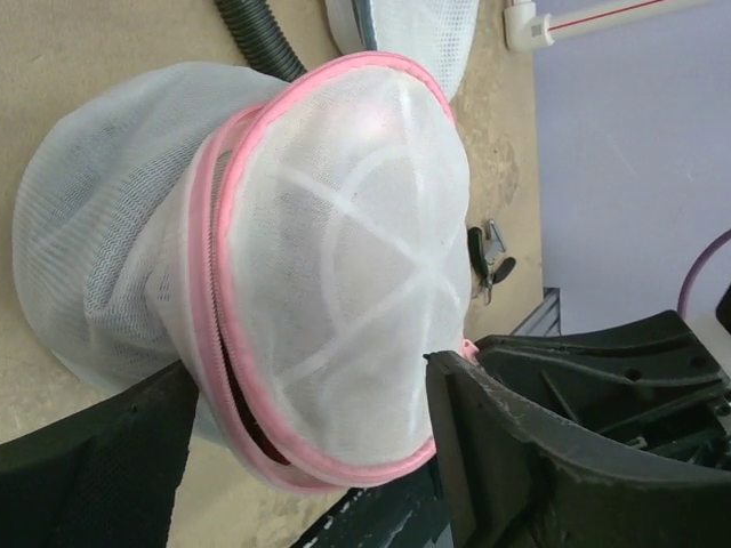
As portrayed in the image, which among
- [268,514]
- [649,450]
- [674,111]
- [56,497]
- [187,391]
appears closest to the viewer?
[56,497]

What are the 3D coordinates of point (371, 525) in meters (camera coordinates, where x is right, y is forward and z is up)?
(0.005, 0.402, -0.208)

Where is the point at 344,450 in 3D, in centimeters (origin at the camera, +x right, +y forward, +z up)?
(-0.7, 15.2, -5.5)

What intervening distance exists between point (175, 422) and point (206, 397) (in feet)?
0.04

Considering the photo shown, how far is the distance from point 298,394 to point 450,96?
0.31 meters

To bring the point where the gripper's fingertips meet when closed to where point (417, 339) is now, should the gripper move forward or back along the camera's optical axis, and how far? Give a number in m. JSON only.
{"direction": "forward", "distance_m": 0.024}

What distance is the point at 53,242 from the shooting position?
15.6 centimetres

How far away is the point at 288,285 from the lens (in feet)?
0.45

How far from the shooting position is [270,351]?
0.13 meters

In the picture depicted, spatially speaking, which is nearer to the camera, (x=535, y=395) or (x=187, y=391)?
(x=187, y=391)

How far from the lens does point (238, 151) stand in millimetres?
127

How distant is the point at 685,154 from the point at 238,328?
650 millimetres

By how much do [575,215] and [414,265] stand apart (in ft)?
1.96

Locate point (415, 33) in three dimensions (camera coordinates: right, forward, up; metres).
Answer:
(0.034, 0.344, 0.168)

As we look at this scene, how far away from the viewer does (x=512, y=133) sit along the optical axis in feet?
1.95

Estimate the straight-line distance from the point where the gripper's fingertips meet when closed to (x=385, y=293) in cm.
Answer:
3.0

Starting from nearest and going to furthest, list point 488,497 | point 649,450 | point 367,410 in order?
point 488,497 < point 367,410 < point 649,450

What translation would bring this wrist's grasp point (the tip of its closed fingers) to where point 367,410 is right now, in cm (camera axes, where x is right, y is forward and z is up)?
(1.4, 1.0, -1.7)

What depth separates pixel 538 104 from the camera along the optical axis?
68.3 centimetres

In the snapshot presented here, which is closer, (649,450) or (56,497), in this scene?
(56,497)

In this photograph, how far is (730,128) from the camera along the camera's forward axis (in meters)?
0.57

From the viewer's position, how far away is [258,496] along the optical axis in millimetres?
310

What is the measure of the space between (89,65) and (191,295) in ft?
0.52

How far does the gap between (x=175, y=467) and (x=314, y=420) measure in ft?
0.14

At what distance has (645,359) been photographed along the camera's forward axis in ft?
0.88

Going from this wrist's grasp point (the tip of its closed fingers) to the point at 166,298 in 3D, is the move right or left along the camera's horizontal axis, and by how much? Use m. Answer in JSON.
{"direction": "left", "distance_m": 0.039}

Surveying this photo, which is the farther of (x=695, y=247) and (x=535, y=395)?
(x=695, y=247)
